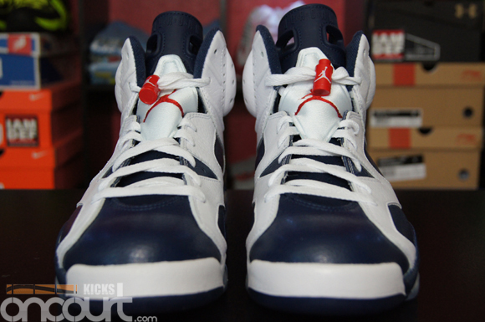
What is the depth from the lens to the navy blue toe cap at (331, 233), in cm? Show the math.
Opposite edges: (264, 231), (414, 243)
Real size across the view ~ 9.0 cm
Apparent size = sqrt((414 - 264)**2 + (243 - 231)**2) = 150 px
Focal length ~ 700 px
Distance from the camera = focal length * real size / apparent size = 700 * 9.0 / 150 = 42.0 cm
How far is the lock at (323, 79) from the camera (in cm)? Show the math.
Opposite edges: (326, 58), (320, 96)
Real size across the view ~ 2.7 cm
Apparent size = sqrt((326 - 320)**2 + (96 - 58)**2) = 38 px
Distance from the camera = focal length * real size / apparent size = 700 * 2.7 / 38 = 49.7 cm
